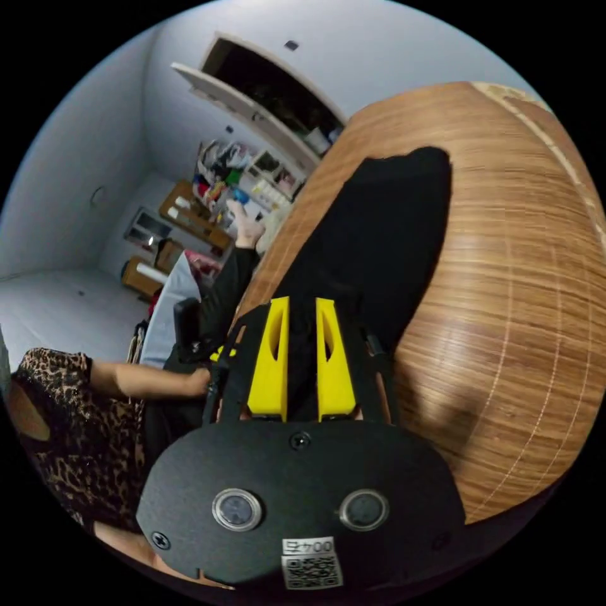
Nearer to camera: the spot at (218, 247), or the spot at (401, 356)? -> spot at (401, 356)
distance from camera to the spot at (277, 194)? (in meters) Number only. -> 1.92
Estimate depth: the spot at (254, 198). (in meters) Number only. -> 2.01
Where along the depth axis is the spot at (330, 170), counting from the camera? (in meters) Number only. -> 0.44
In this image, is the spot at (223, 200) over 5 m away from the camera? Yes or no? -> no
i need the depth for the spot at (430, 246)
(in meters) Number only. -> 0.16
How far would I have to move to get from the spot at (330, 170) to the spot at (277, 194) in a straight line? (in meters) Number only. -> 1.84
